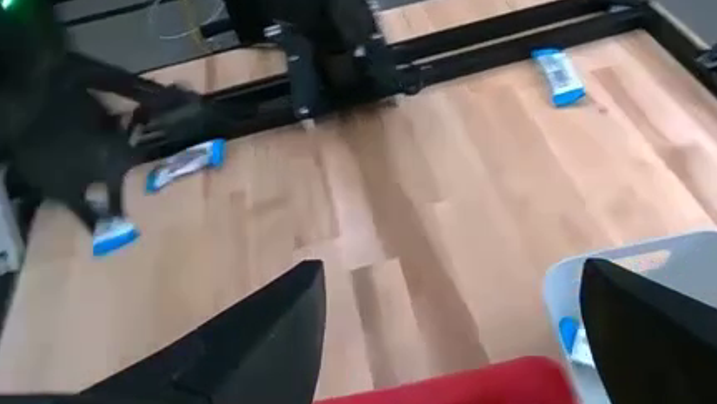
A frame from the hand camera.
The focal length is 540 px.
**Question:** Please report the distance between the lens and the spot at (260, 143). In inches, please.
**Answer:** I'd estimate 24.2 inches.

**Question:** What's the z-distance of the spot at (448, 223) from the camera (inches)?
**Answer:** It's roughly 19.3 inches from the lens.

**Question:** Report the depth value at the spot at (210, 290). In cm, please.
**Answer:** 49.7 centimeters from the camera.

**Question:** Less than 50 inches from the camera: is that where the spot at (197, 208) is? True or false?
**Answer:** true

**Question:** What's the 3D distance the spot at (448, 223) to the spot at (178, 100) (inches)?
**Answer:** Around 12.2 inches, point to point.

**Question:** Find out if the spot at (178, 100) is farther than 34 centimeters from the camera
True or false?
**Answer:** true

